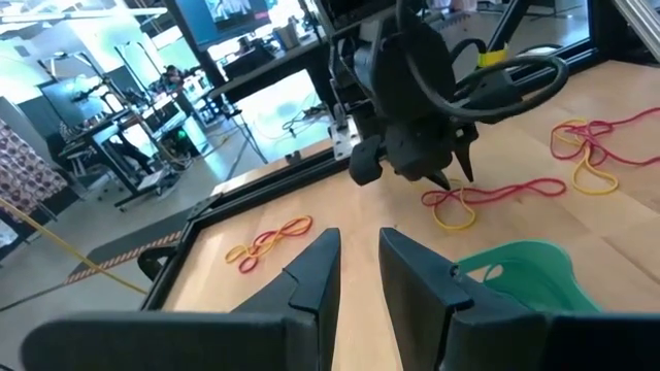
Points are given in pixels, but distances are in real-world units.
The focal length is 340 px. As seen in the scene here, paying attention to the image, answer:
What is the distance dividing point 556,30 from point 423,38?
343.5 centimetres

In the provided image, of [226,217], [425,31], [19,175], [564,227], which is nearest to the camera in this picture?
[425,31]

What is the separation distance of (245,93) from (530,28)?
3209 millimetres

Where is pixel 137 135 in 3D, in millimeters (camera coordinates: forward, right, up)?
(4097, -2409, 661)

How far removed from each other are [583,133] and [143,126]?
4574 mm

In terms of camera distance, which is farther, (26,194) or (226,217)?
(26,194)

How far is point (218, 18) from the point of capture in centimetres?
107.0

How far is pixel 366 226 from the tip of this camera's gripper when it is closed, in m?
0.307

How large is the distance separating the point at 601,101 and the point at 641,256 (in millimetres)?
266

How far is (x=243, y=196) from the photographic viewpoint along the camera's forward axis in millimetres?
616

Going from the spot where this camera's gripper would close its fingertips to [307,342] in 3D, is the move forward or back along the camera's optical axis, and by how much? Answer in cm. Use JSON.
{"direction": "back", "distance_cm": 6.5}

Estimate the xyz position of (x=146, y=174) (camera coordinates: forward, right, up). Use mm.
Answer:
(4149, -2321, 179)

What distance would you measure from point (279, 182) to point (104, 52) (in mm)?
4596

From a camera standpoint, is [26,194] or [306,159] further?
[26,194]

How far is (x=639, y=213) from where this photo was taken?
0.272m

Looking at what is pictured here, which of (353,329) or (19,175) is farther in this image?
(19,175)

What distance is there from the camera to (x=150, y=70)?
4.325 m

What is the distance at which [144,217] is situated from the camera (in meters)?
3.406

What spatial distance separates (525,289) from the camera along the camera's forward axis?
236mm

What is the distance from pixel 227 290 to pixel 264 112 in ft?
14.159

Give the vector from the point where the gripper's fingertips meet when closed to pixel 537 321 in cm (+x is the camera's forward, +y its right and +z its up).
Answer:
(-7.1, 1.4, 0.4)

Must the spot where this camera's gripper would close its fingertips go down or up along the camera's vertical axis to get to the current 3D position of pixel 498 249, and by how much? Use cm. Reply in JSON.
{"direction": "down", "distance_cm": 2.3}

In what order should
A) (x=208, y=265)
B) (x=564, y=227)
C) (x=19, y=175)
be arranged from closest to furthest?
(x=564, y=227), (x=208, y=265), (x=19, y=175)

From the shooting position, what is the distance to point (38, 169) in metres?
4.152

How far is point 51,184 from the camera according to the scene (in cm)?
424.6

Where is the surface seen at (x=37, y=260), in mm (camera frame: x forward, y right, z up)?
(3725, -3327, -803)

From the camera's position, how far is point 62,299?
2632 millimetres
